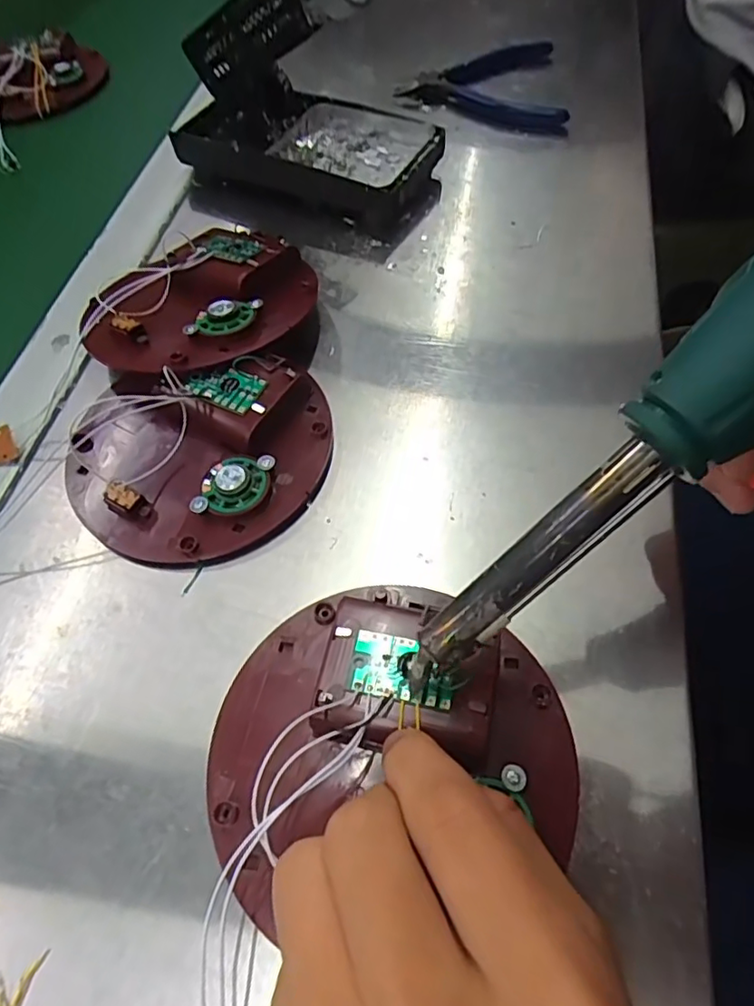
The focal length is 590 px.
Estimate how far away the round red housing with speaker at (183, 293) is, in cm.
30.5
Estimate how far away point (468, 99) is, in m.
0.42
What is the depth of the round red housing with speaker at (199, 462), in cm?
26.5
